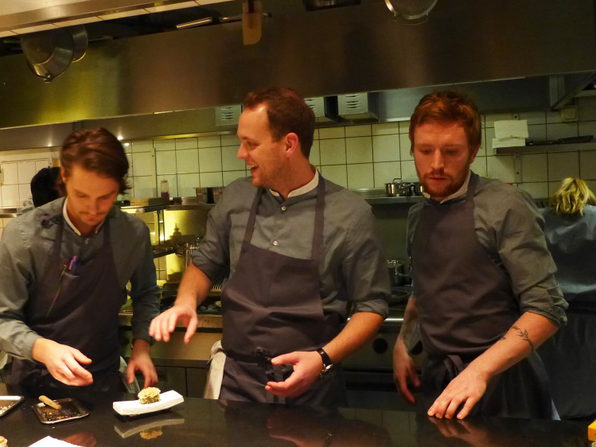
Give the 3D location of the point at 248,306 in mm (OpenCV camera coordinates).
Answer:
(-154, 257, 1942)

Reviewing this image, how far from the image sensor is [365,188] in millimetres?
4378

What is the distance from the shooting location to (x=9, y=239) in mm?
1960

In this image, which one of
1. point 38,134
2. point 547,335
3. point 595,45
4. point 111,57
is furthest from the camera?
point 38,134

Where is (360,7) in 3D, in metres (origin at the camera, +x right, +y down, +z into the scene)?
(0.30, -1.06, 3.09)

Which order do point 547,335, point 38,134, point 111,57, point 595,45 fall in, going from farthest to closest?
point 38,134, point 111,57, point 595,45, point 547,335

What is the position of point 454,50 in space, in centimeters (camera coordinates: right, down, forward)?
(74, -82, 303)

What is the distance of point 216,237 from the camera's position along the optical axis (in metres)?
2.15

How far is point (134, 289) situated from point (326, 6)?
1.77 meters

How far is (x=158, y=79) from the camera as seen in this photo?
3463 millimetres

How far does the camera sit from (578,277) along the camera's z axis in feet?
10.9

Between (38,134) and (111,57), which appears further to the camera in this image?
(38,134)

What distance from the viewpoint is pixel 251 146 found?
1.97 meters

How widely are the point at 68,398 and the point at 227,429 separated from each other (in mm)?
548

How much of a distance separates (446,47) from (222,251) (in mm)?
1606

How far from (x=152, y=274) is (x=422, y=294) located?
97 centimetres

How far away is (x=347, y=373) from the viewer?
3401 millimetres

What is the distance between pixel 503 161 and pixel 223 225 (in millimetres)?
2782

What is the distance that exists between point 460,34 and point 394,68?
334 millimetres

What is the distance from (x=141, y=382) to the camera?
2.55 metres

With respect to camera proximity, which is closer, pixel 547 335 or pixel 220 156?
pixel 547 335

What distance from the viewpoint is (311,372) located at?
1724 millimetres

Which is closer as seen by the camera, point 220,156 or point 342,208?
point 342,208
